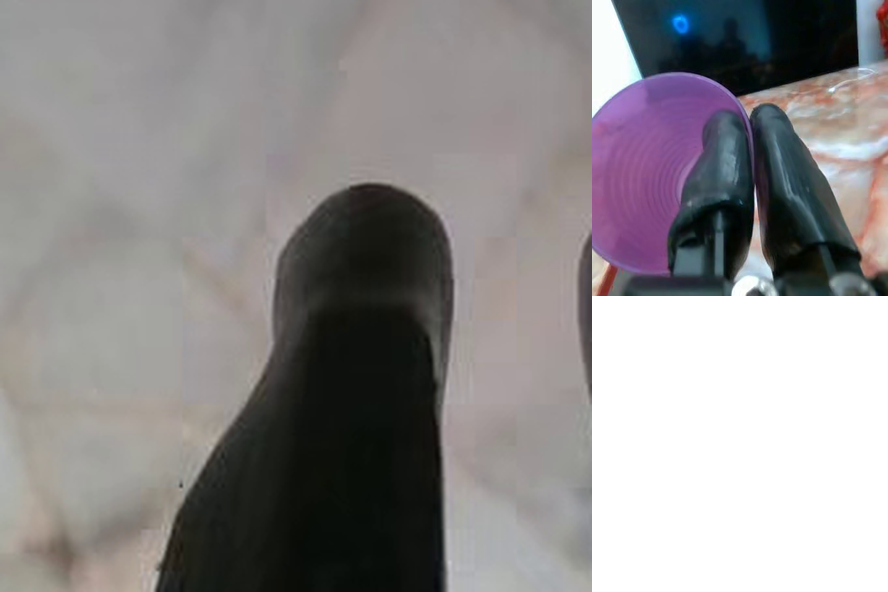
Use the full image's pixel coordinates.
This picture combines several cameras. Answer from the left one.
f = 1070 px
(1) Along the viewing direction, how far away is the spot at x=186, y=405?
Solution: 0.649 metres
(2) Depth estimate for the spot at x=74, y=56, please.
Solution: 0.647 metres
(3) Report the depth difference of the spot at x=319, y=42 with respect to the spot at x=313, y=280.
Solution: 0.513 metres
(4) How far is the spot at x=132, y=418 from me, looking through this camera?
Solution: 0.661 metres
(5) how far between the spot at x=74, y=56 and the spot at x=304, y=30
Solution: 0.143 metres
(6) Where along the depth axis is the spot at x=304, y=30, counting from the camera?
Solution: 0.600 metres
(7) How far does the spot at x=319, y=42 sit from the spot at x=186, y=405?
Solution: 0.226 metres
